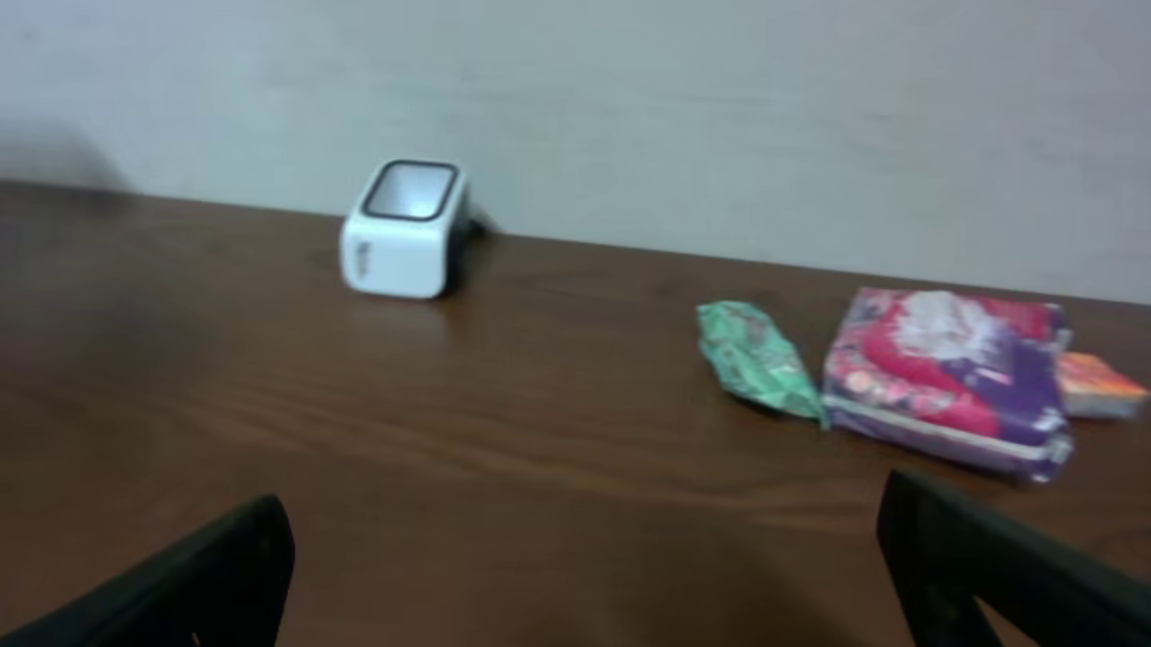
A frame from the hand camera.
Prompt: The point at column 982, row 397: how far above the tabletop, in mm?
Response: 50mm

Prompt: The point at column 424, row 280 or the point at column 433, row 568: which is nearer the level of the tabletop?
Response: the point at column 433, row 568

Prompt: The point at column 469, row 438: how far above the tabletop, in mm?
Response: 0mm

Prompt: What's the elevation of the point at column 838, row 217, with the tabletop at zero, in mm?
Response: 54mm

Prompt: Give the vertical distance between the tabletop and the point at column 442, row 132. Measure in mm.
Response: 101mm

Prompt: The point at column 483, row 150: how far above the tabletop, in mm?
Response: 87mm

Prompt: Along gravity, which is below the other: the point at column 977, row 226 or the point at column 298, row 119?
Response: the point at column 977, row 226

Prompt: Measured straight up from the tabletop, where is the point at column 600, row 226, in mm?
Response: 19mm

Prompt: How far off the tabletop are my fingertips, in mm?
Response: 166mm

